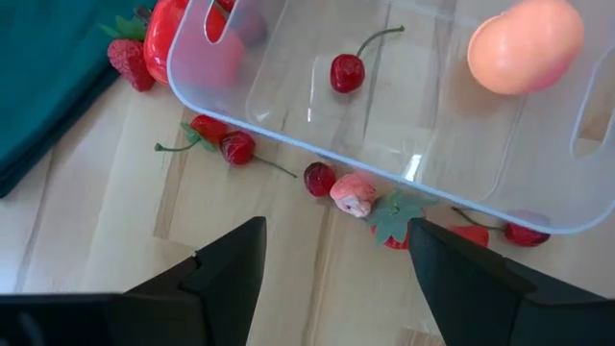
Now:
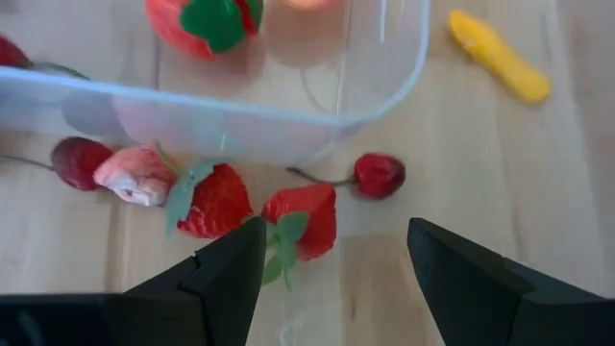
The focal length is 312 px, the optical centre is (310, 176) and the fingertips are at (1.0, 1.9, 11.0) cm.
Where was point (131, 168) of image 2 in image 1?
[359, 194]
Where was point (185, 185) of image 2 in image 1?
[391, 212]
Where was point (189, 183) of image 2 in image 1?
[396, 212]
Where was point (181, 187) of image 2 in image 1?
[387, 213]
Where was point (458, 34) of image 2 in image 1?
out of view
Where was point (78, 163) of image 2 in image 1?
[321, 182]
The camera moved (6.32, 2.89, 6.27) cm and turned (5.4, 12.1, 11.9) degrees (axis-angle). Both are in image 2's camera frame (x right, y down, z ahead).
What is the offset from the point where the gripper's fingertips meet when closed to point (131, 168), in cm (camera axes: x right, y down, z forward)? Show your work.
Same point in image 1: (359, 194)
Lens distortion: small
Corrected for the turn = (359, 194) rotated by (-5.4, -12.1, -11.9) degrees = (299, 220)
Shift in x = 299 - 131 = 168 px
Pixels from centre = 299 - 310 = -11 px
Depth = (focal length * move right - pixels from centre * move ahead) / shift = (312 * 6.32 - (-11) * 6.27) / 168 = (1971.84 - (-68.97)) / 168 = 2040.81 / 168 = 12.1 cm
Right of the camera = (x - centre x) * depth / focal length = (131 - 310) * 12.1 / 312 = -6.9 cm
Down from the camera = (y - centre y) * depth / focal length = (168 - 176) * 12.1 / 312 = -0.3 cm
From the fingertips = (right, down, depth) - fingertips = (-6.9, -0.3, 12.1) - (1.0, 1.9, 11.0) = (-7.9, -2.2, 1.1) cm
Between the fingers? no
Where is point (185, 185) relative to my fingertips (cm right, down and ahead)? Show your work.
Same point in image 1: (391, 212)
Lens distortion: small
Corrected for the turn = (391, 212) rotated by (-5.4, -12.1, -11.9) degrees = (333, 230)
Shift in x = 333 - 185 = 148 px
Pixels from centre = 333 - 310 = 23 px
Depth = (focal length * move right - pixels from centre * move ahead) / shift = (312 * 6.32 - 23 * 6.27) / 148 = (1971.84 - 144.21) / 148 = 1827.63 / 148 = 12.3 cm
Right of the camera = (x - centre x) * depth / focal length = (185 - 310) * 12.3 / 312 = -4.9 cm
Down from the camera = (y - centre y) * depth / focal length = (185 - 176) * 12.3 / 312 = 0.4 cm
From the fingertips = (right, down, depth) - fingertips = (-4.9, 0.4, 12.3) - (1.0, 1.9, 11.0) = (-5.9, -1.5, 1.3) cm
Between the fingers? no
